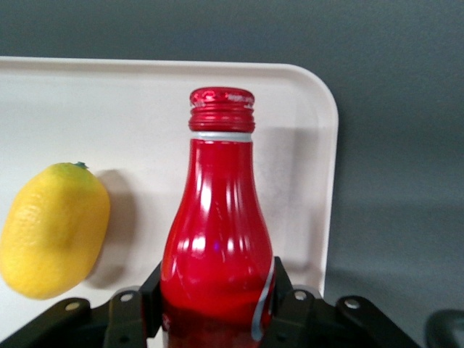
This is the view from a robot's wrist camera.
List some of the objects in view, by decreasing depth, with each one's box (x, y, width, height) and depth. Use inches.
- white tray: [0, 57, 338, 283]; 7.7 in
- yellow lemon: [0, 162, 110, 137]; 5.9 in

